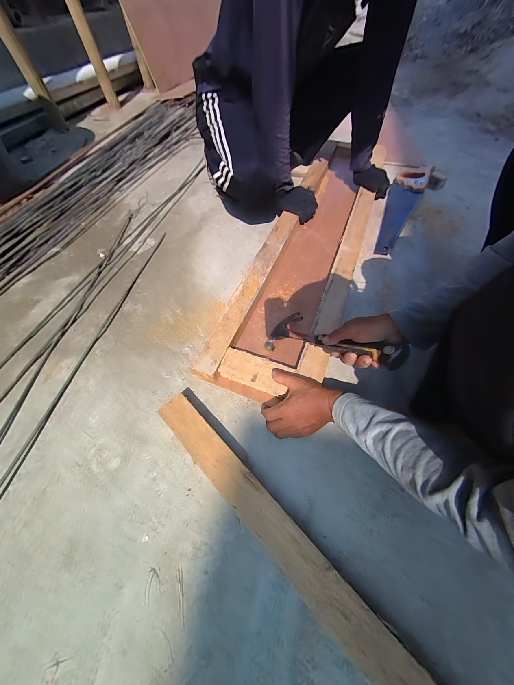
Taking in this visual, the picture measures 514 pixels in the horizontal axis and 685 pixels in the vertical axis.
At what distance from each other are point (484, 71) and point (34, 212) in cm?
283.5

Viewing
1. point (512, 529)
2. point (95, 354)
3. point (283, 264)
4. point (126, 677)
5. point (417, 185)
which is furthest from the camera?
point (417, 185)

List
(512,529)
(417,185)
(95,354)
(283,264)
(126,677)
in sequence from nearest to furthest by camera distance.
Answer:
(512,529) < (126,677) < (95,354) < (283,264) < (417,185)

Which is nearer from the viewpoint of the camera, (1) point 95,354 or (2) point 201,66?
(1) point 95,354

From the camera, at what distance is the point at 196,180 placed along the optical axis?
105.2 centimetres

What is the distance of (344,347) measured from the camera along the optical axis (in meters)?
0.406

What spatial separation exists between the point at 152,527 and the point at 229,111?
1012 millimetres

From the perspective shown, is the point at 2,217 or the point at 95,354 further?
the point at 2,217

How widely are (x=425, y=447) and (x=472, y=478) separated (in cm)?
5.3

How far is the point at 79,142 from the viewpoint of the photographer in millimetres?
1473

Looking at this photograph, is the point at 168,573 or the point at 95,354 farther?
the point at 95,354

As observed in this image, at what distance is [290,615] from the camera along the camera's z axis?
1.102ft

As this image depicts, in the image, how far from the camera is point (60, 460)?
45.1cm

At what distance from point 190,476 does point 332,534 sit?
0.837ft

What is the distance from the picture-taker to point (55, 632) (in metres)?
0.332

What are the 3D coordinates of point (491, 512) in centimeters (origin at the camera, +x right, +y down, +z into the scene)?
(19.8, 14.3, 20.0)

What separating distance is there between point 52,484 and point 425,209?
1283mm

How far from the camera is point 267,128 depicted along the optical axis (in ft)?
2.019

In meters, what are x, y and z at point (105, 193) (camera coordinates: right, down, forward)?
(-0.654, -0.647, 1.032)

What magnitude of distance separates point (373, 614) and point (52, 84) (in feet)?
8.394

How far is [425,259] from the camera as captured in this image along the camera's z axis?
0.701 m

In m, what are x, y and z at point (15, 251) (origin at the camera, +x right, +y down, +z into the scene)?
(-0.827, -0.312, 0.815)

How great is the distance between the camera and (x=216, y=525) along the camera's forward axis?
1.295ft
